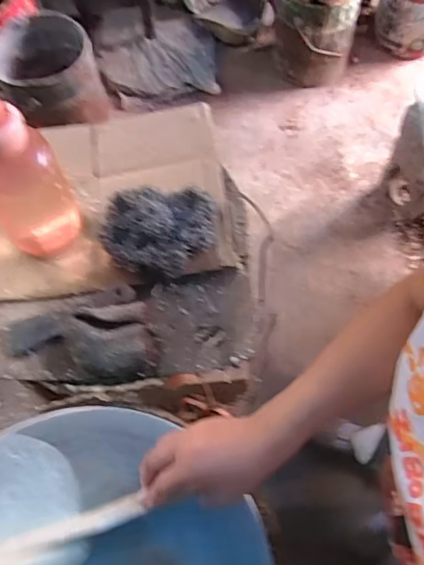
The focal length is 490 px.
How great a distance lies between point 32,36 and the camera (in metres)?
1.713

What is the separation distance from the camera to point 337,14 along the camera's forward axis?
1.613 metres

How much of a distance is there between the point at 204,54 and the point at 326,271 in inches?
38.75

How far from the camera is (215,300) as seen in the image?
717 millimetres

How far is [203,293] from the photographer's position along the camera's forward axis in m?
0.722

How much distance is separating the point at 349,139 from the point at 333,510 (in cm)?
126.7

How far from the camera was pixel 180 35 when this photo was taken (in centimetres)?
197.1

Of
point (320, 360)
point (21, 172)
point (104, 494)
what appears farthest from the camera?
point (21, 172)

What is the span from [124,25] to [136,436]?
1.970 m

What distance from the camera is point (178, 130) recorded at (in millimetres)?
841

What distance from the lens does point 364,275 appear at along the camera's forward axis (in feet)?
5.041

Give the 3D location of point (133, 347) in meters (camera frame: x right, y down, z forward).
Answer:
(-0.103, 0.089, 0.669)

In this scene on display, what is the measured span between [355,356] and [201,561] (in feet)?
0.828

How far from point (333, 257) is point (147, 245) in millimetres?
977

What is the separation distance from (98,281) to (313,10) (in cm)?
130.3

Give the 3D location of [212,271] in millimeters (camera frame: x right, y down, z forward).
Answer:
(3, -15, 727)

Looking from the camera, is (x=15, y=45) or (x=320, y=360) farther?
(x=15, y=45)

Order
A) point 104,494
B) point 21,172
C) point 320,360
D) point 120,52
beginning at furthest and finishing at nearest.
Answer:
point 120,52, point 21,172, point 104,494, point 320,360

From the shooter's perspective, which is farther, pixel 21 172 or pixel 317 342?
pixel 317 342

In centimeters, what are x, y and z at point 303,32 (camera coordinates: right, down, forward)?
(31.0, -82.2, 166.7)

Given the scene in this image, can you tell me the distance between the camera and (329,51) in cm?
176.2

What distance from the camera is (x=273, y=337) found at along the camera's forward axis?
4.674ft

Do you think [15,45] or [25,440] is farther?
[15,45]
